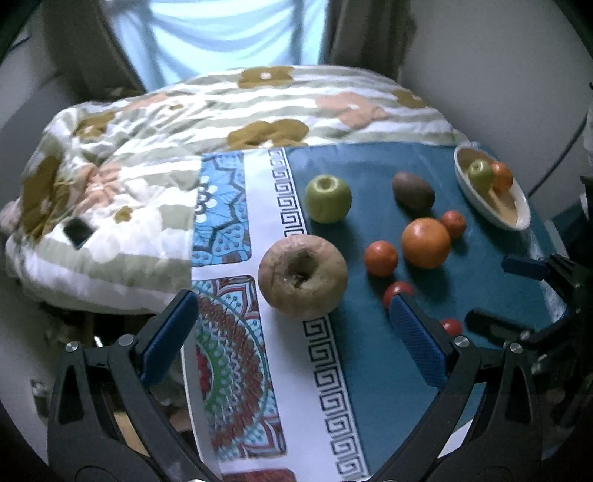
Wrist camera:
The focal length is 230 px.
Prompt: What would you say the width of the green apple near (328, 198) is, in inches?
Response: 2.0

Prompt: Is the wrinkled brown apple near (303, 276) nearer to the camera than the green apple near (328, 198), or the other way round?
Response: wrinkled brown apple

